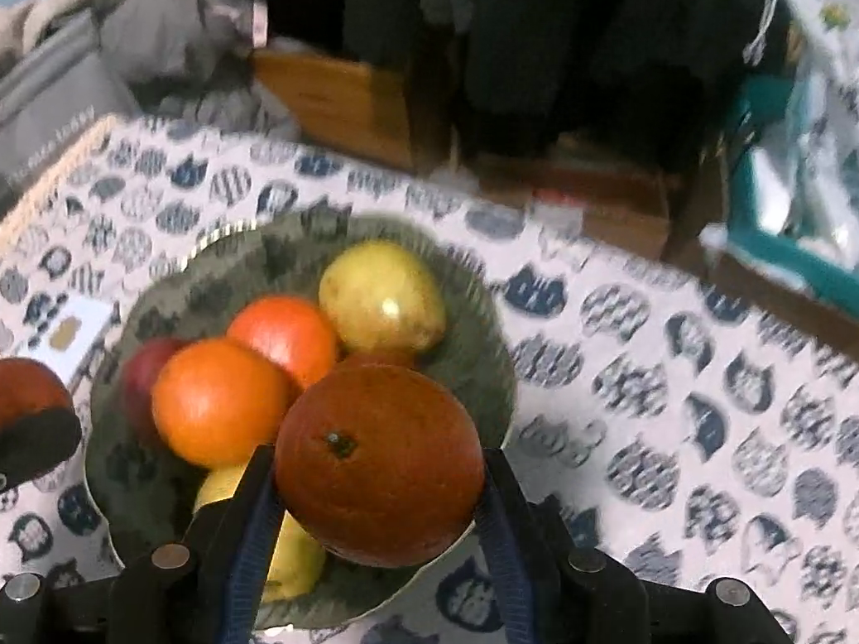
Between the teal bin at (764, 99) and the grey-green patterned bowl at (143, 492), what's closest to the camera? Use a full sentence. Answer: Measured from the camera, the closer of the teal bin at (764, 99) and the grey-green patterned bowl at (143, 492) is the grey-green patterned bowl.
Set the gripper width for the yellow pear at (378, 294): how wide is it (mm)? Use a full sentence. Answer: Measured across, the yellow pear at (378, 294) comes to 56 mm.
How far does the camera sit from the yellow pear at (378, 294) (mm)? Use a full sentence. Answer: In camera coordinates, the yellow pear at (378, 294) has a depth of 250 mm.
